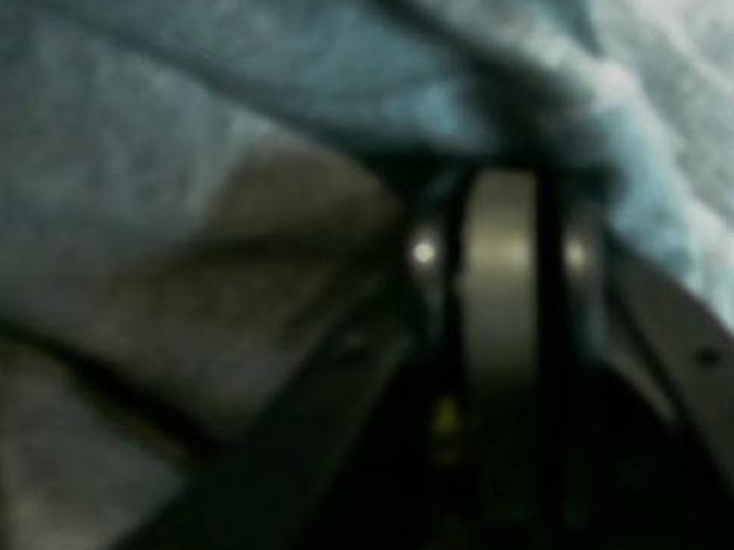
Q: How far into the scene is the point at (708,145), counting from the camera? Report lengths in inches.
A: 4.0 in.
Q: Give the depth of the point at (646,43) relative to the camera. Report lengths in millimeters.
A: 101 mm.
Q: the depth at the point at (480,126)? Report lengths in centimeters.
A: 10.4 cm.
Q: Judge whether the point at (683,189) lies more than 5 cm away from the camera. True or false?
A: True.
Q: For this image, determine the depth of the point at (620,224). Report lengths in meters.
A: 0.101 m.
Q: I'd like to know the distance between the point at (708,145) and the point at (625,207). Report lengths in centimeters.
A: 1.5 cm.
